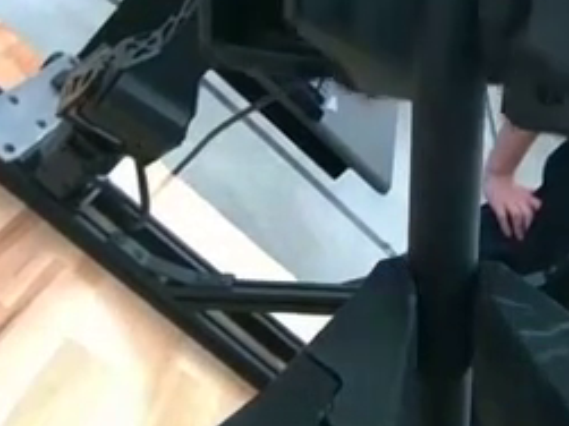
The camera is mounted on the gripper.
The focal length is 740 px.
distance from camera to point (1,214): 600 mm
distance camera to point (57,322): 570 mm
camera range to point (418,261): 97 mm
point (1,399) or point (386,146) nearer camera: point (1,399)
point (1,214) / point (386,146) distance: 631 mm
